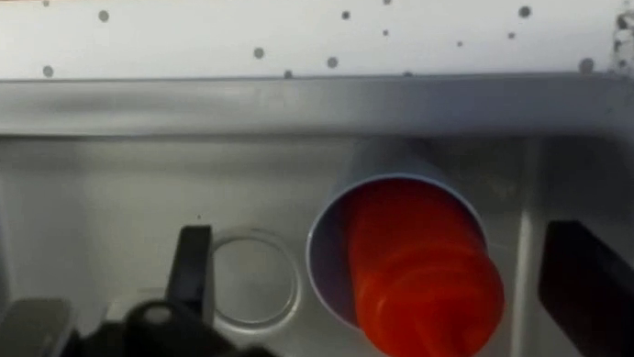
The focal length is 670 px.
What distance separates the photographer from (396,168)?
0.177m

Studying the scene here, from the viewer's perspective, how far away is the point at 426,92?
163 mm

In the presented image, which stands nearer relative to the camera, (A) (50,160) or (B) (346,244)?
(B) (346,244)

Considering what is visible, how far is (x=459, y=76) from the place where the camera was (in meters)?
0.162

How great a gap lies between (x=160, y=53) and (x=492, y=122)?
0.085 meters

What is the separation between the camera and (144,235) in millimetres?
259

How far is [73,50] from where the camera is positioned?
0.576 feet

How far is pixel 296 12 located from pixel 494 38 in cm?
4.8

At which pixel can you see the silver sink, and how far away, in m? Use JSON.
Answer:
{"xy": [250, 106], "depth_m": 0.170}

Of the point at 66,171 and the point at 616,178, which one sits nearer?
the point at 616,178

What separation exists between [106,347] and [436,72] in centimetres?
10.0

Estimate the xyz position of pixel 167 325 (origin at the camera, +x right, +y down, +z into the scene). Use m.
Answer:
(-0.025, 0.025, 0.112)

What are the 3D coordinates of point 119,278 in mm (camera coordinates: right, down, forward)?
(-79, 40, 265)

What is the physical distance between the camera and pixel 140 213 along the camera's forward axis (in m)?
0.257

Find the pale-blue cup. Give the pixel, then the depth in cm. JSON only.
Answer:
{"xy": [330, 264], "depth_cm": 19.0}

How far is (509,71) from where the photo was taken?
6.41 inches

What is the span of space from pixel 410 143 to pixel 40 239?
6.29 inches

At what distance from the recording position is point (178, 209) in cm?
25.5

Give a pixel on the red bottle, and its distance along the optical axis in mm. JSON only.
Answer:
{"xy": [421, 273], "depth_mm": 151}

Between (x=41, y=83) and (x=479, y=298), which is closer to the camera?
(x=479, y=298)
